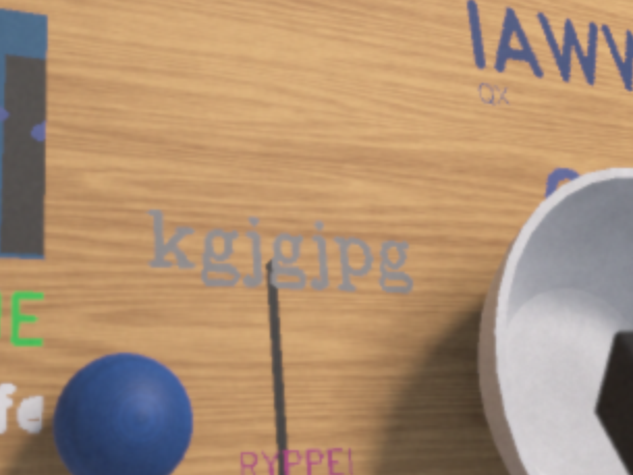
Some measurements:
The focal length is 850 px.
Euclidean point (252, 301)–the ball at (123, 424): 0.067 metres
further back: the ball at (123, 424) or point (528, 169): point (528, 169)
point (57, 428) z-depth: 0.188 metres
point (590, 131) depth from viewpoint: 0.321 metres
point (258, 193) depth (from camera): 0.251 metres
